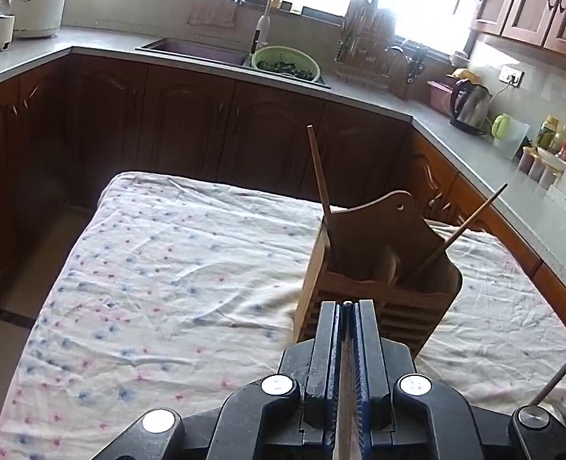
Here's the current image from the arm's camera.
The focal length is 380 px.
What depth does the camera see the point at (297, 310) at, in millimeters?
454
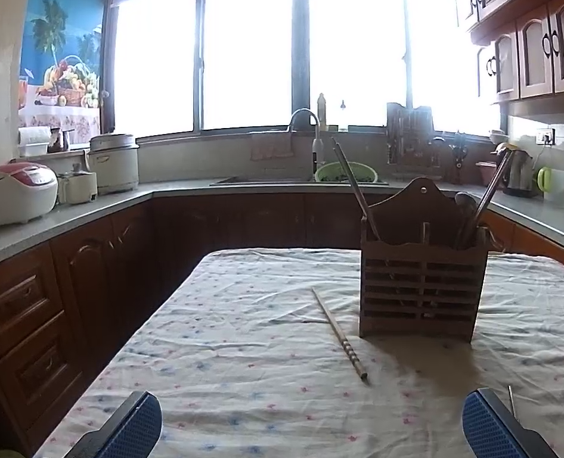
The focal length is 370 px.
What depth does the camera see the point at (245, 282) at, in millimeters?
604
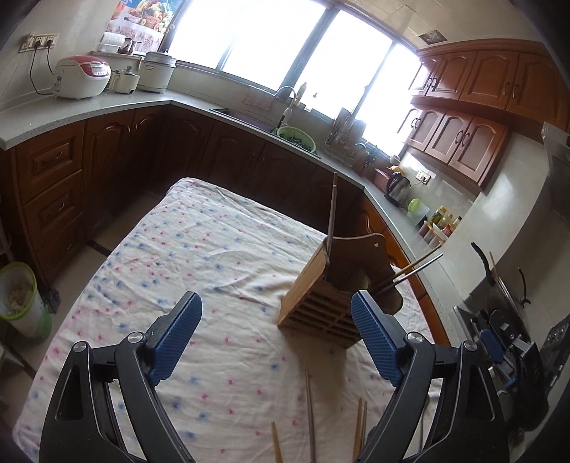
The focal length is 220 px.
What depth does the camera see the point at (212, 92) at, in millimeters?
1581
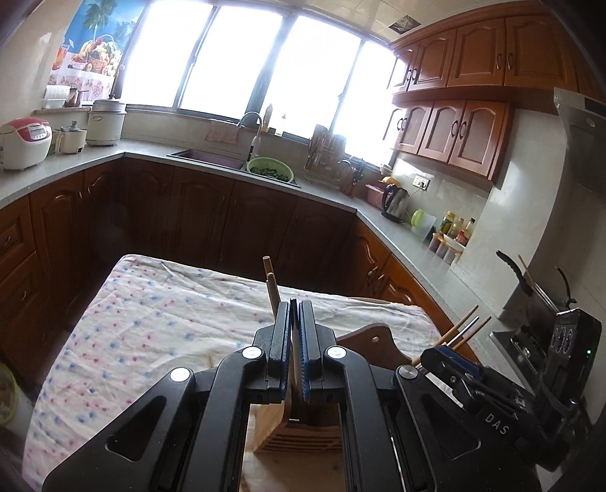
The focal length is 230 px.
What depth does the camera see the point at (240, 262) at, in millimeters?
1436
